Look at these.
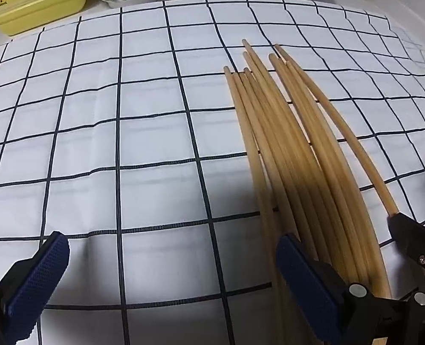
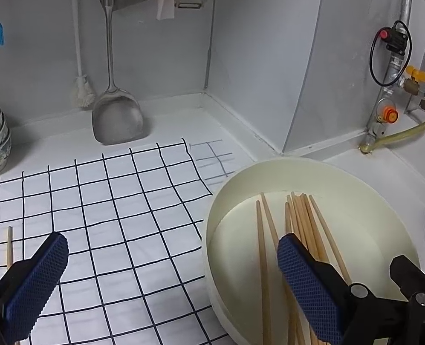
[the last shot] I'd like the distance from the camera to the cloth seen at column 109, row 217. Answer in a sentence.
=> The cloth seen at column 109, row 217 sits about 13.2 in away.
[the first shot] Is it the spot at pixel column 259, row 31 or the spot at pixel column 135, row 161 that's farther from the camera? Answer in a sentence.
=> The more distant is the spot at pixel column 259, row 31.
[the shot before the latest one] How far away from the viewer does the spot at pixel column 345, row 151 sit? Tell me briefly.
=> Maybe 6.5 in.
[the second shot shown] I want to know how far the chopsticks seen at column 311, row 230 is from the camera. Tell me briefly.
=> Depth: 13.0 in.
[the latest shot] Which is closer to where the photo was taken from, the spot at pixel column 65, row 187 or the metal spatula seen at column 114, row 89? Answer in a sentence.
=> That's the spot at pixel column 65, row 187.
